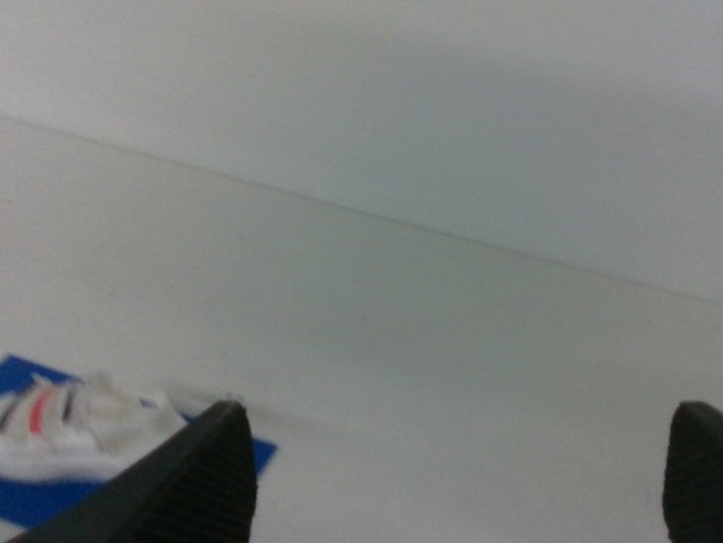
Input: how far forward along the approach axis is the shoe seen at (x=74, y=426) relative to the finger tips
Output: Around 22.0 centimeters.
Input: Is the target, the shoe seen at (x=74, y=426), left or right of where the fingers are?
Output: Left.
